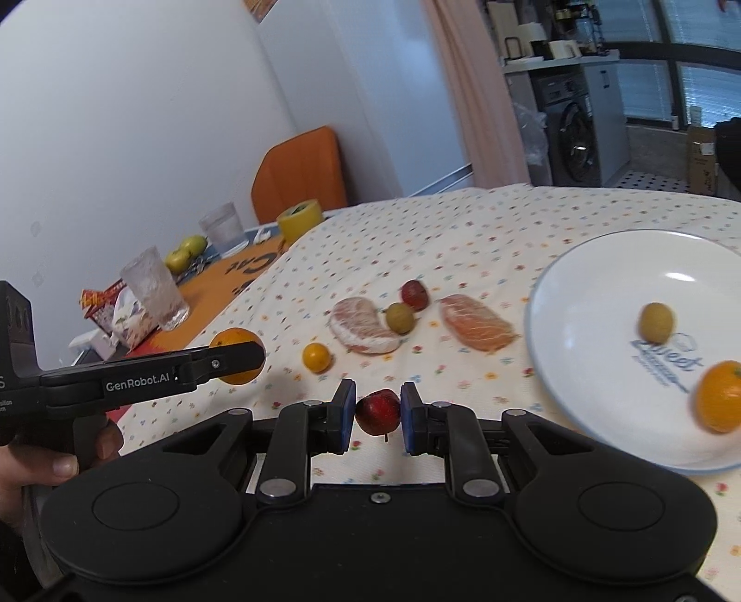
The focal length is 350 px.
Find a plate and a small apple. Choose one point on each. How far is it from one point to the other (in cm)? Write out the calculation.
Plate: pixel (602, 380), depth ~ 17.6 cm
Small apple: pixel (379, 411), depth ~ 12.3 cm
Gap across the image ~ 13.6 cm
Depth gap = 17.6 - 12.3 = 5.3 cm
Straight-line distance = sqrt(gap across the image**2 + depth gap**2) = sqrt(13.6**2 + 5.3**2) = 14.6 cm
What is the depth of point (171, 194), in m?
1.081
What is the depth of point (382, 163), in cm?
99.9
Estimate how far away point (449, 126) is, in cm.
104.5
